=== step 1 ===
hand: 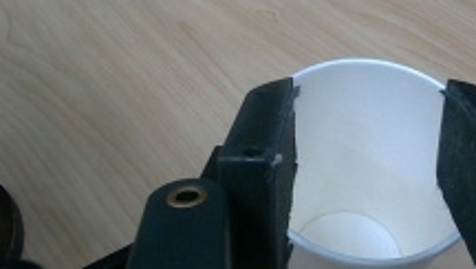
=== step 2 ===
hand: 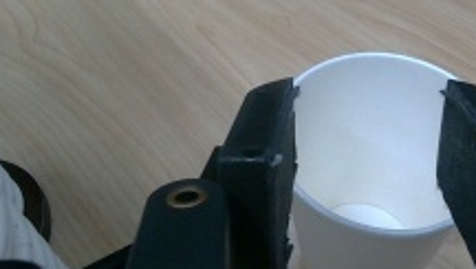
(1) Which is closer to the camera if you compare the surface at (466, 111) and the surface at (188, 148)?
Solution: surface at (466, 111)
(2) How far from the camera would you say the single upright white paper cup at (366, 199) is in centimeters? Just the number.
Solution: 26.7
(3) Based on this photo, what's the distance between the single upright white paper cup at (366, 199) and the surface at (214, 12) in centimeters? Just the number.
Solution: 22.2
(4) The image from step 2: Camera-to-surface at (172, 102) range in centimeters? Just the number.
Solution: 34.7
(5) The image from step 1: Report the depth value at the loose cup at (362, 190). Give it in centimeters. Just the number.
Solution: 24.6
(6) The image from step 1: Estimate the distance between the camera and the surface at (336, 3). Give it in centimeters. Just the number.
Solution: 38.6
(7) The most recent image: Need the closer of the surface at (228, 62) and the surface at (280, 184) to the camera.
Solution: surface at (280, 184)
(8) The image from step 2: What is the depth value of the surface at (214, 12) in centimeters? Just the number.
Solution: 41.1
